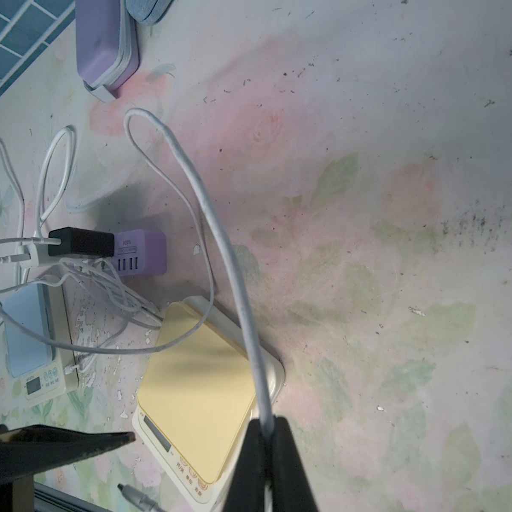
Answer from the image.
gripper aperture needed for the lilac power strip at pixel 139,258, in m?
0.063 metres
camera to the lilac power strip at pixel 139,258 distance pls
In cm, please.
33.5 centimetres
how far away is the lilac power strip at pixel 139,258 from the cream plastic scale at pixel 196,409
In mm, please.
168 millimetres
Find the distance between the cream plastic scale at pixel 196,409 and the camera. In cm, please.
28.6 centimetres
